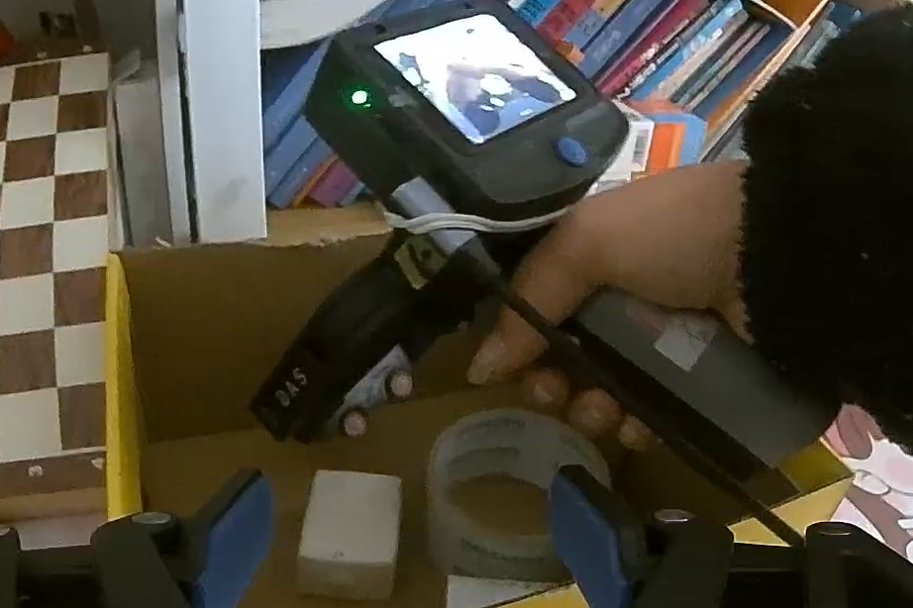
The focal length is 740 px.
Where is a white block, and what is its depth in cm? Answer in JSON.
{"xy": [353, 512], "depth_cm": 30.7}
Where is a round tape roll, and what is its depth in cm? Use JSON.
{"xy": [523, 445], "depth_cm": 35.2}
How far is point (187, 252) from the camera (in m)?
0.324
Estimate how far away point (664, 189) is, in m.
0.184
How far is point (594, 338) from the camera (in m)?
0.189
